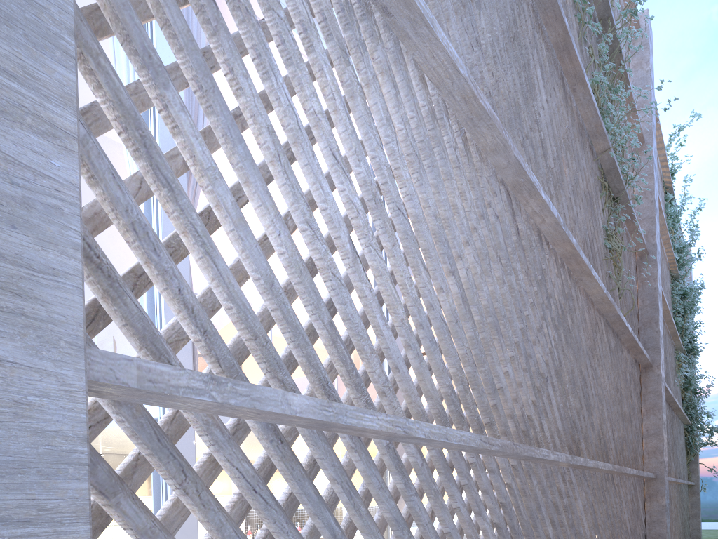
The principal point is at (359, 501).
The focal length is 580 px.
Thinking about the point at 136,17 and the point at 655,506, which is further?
the point at 655,506

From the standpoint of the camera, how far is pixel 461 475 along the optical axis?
4.60 feet

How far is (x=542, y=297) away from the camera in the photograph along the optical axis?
2003 millimetres

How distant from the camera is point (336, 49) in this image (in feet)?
3.25

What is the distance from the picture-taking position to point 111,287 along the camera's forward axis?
0.61m

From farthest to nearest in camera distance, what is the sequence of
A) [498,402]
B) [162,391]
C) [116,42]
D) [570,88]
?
[116,42]
[570,88]
[498,402]
[162,391]

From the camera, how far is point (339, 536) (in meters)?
0.94

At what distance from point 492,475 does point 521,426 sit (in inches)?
12.9

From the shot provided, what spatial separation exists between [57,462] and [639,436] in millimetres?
4211

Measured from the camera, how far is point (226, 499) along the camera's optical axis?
534cm

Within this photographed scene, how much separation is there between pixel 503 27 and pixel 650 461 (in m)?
3.06

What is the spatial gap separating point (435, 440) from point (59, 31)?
0.77 metres

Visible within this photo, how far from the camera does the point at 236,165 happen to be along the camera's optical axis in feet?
2.58

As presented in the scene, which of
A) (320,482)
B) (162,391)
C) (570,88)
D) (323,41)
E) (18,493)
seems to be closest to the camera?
(18,493)

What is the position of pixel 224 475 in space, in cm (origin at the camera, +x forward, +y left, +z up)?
(532, 124, 24)

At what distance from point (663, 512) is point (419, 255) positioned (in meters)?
3.51

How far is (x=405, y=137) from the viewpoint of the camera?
1198mm

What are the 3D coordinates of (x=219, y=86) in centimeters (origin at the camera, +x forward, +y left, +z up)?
(405, 98, 291)

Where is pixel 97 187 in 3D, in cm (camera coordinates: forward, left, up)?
(61, 28, 33)

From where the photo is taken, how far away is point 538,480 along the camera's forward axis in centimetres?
196

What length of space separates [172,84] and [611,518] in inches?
113

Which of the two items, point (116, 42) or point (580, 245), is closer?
point (580, 245)

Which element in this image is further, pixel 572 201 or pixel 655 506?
pixel 655 506
